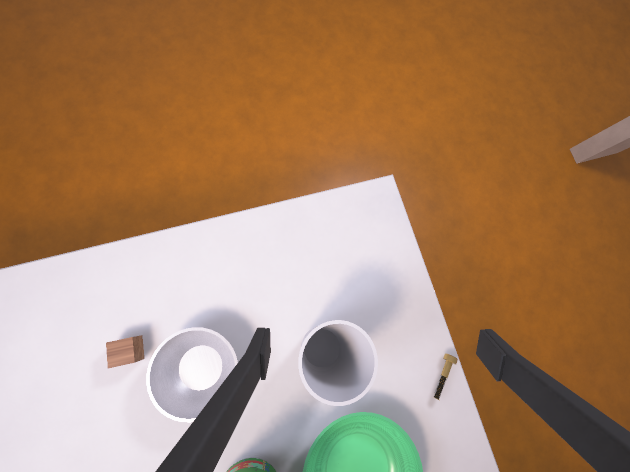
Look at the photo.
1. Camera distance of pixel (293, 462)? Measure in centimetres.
The depth is 35.1 cm.
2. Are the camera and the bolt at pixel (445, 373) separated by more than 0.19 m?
yep
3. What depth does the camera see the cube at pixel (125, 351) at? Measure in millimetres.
I'd say 333 mm.
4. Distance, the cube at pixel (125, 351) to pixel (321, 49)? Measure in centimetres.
Looks like 125.7 cm.
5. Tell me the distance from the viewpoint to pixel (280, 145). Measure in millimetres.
Somewhere near 1136 mm.
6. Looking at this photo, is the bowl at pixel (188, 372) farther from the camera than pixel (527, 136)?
nope
